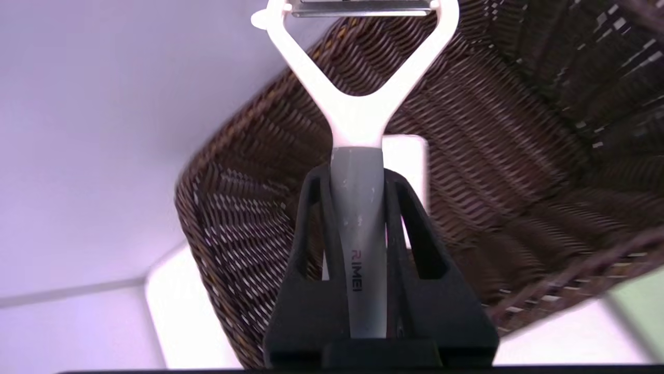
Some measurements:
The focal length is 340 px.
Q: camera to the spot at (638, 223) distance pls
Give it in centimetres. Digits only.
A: 15.3
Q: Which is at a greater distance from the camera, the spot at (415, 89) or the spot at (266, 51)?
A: spot at (415, 89)
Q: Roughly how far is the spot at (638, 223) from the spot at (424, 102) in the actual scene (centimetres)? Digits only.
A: 16.2
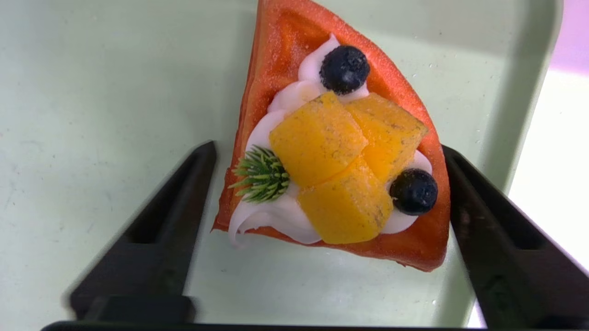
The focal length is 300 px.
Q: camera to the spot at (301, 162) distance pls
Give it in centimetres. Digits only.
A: 7.6
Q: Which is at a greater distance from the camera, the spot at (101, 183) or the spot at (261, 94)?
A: spot at (101, 183)
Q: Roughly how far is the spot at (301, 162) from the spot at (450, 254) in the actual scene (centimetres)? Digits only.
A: 10.6
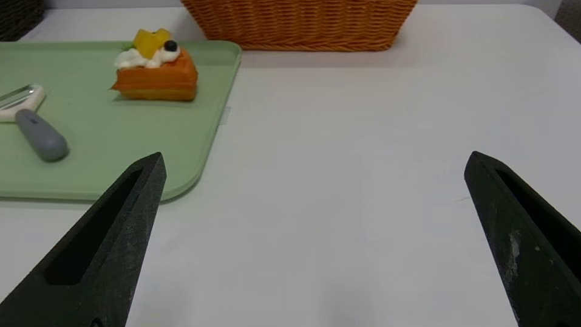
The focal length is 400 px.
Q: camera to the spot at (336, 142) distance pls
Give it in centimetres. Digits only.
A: 34.0
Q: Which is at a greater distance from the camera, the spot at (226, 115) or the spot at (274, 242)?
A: spot at (226, 115)
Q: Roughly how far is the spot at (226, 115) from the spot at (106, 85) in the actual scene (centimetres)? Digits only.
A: 15.0
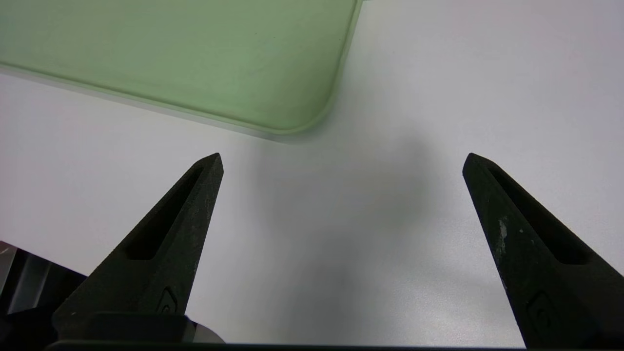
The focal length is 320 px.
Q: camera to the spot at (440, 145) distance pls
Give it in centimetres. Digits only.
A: 20.3
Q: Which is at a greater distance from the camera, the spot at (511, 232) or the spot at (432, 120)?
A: spot at (432, 120)
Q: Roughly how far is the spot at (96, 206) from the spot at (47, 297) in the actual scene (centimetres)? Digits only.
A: 22.1
